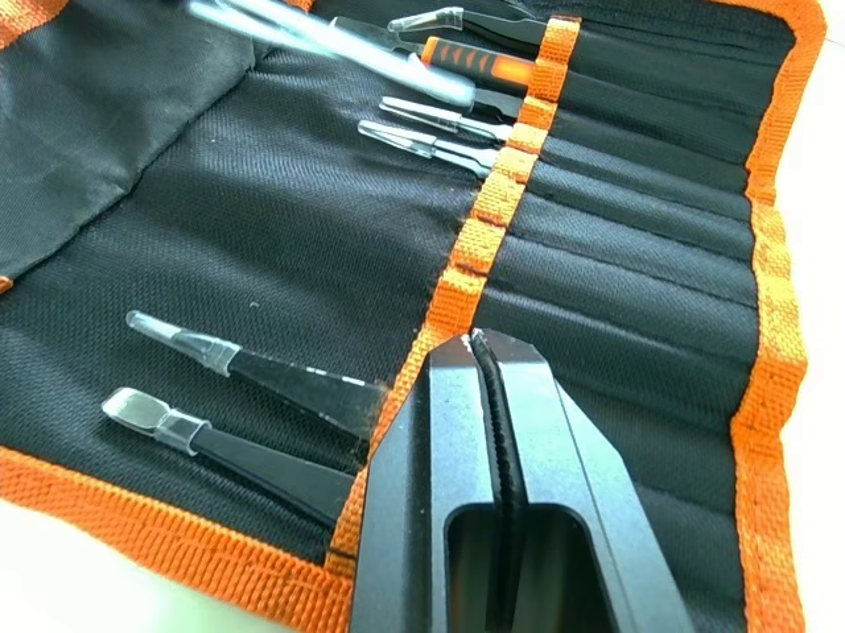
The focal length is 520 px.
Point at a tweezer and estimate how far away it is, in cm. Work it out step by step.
Pixel: (427, 145)
Opposite edges: (369, 137), (491, 165)
Size in the image = sqrt((491 - 369)^2 + (165 - 137)^2) = 125 px
Real size ≈ 3.4 cm
Depth = focal length * real size / size in the image = 520 * 3.4 / 125 = 14.1 cm
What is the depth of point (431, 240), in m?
0.12
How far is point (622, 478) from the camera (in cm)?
6.3
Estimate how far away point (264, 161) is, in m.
0.13
